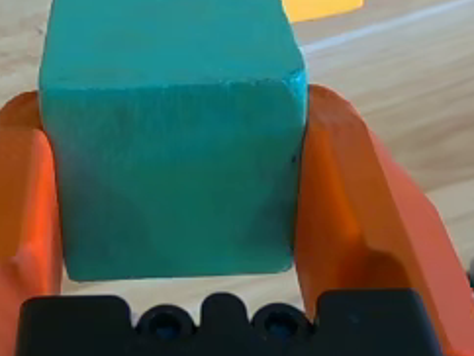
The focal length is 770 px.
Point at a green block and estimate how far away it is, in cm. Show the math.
Location: (171, 77)
Endpoints: (45, 130), (305, 118)
Size in the image = sqrt((305 - 45)^2 + (130 - 118)^2) = 260 px
Real size ≈ 4.3 cm
Distance = focal length * real size / size in the image = 770 * 4.3 / 260 = 12.7 cm
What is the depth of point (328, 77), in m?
0.311
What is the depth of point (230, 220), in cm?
13.6
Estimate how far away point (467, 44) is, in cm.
30.7
